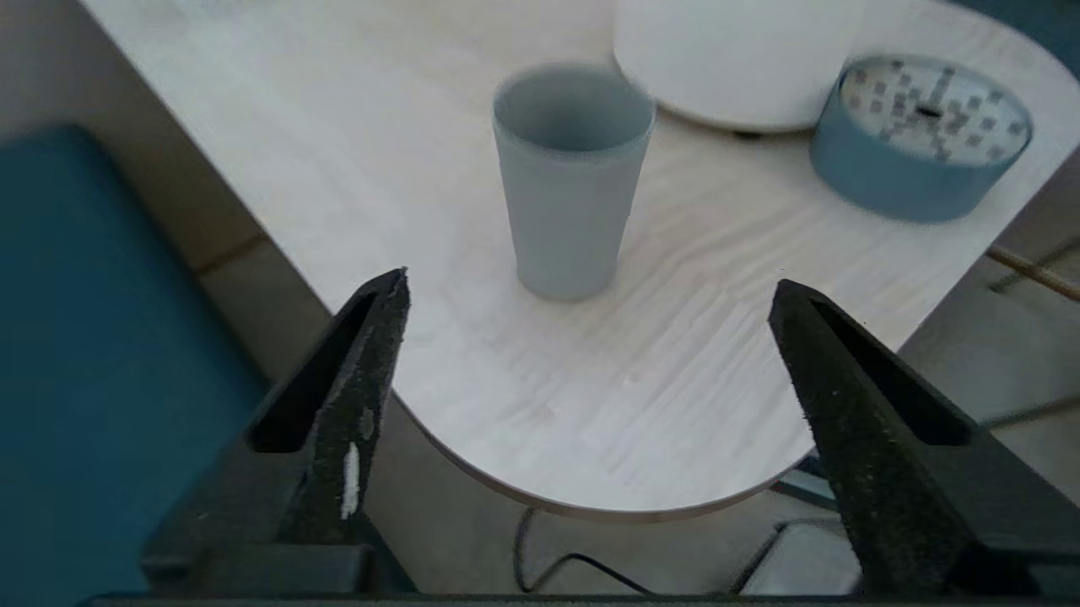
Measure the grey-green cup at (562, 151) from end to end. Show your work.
Actual span: about 13.5 cm
Edges: (528, 287), (585, 65)
Span in the image = sqrt((585 - 528)^2 + (287 - 65)^2) = 229 px
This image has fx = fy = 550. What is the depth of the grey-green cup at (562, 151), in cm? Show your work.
Distance = focal length * actual span / span in the image = 550 * 13.5 / 229 = 32.4 cm
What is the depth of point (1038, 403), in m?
1.223
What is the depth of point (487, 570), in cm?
91.0
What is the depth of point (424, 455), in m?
1.029
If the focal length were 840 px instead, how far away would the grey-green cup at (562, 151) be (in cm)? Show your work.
Distance = focal length * actual span / span in the image = 840 * 13.5 / 229 = 49.5 cm
